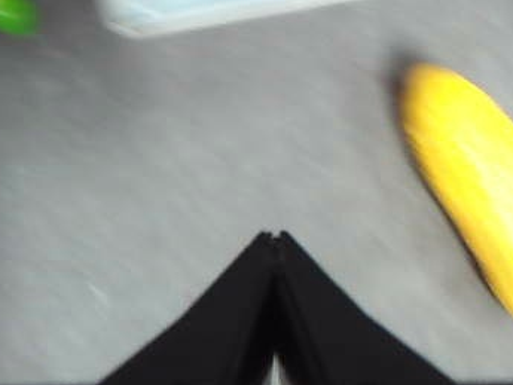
Right now, the yellow corn cob is 176 millimeters from the gripper tips.
